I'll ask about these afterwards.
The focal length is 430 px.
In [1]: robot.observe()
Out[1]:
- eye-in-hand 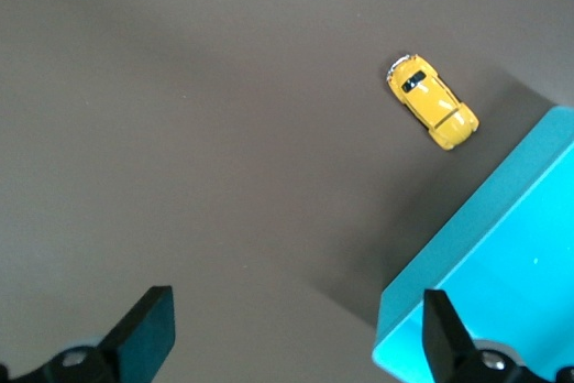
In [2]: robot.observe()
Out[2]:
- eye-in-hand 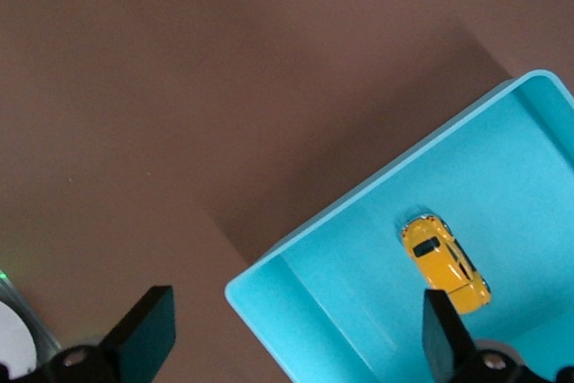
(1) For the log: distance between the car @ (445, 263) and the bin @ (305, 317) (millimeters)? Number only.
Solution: 156
